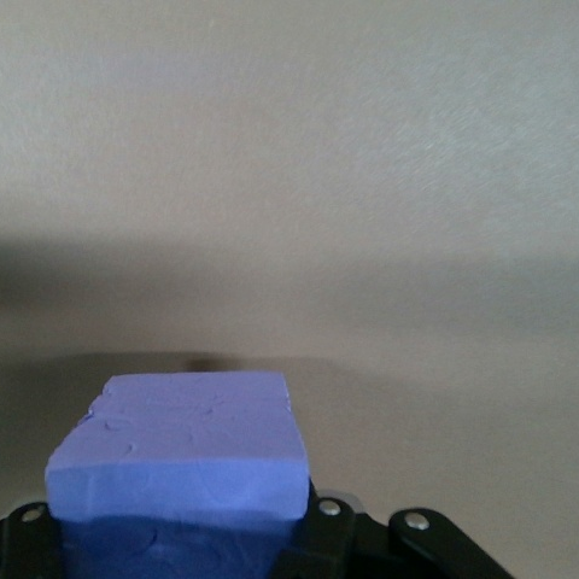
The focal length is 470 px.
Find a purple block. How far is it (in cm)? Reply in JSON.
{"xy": [179, 479], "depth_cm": 10.5}
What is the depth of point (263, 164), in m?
0.185
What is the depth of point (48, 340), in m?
0.204
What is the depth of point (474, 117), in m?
0.177
